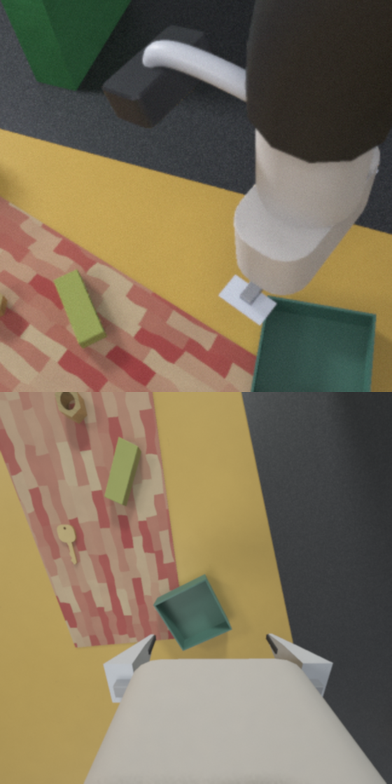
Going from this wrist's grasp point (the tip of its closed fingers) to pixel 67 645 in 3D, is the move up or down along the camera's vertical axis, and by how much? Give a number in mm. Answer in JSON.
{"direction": "down", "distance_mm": 63}

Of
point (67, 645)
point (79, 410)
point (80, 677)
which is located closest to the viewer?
point (79, 410)

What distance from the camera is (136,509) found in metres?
0.243

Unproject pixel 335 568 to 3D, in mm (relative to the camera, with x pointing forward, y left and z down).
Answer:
(1128, -923, -127)

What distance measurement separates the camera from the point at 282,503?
1.006 m

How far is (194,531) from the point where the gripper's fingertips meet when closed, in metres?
0.163

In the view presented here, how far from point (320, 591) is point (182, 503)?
4.227 ft

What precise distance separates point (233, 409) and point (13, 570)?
392 mm

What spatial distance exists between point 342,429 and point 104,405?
1272mm

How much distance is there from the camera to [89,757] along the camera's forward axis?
41.6 cm

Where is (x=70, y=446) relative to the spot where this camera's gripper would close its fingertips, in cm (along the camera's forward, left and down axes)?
(6.6, 17.4, -22.6)

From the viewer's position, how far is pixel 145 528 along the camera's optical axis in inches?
9.89

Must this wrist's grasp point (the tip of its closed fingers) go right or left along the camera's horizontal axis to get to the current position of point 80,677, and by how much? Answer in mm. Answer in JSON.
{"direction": "left", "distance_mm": 242}

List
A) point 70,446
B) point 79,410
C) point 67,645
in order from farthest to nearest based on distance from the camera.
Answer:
1. point 67,645
2. point 70,446
3. point 79,410

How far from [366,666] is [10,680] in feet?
6.831

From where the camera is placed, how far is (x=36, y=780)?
44.5 cm

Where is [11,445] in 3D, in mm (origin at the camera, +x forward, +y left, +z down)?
(219, 237, -183)

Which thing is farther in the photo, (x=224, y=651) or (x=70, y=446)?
(x=224, y=651)

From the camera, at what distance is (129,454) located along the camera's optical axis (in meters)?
0.210

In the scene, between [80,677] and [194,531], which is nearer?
[194,531]

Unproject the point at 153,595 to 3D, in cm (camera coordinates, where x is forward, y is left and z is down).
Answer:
(28.4, 7.0, 1.2)

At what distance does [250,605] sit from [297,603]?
1.111m

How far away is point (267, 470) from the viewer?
95.2 centimetres

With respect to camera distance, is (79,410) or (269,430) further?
(269,430)

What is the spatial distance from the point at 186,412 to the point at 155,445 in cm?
5.3

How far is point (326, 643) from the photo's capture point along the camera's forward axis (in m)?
1.308

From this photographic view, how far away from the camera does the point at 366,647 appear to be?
1321mm
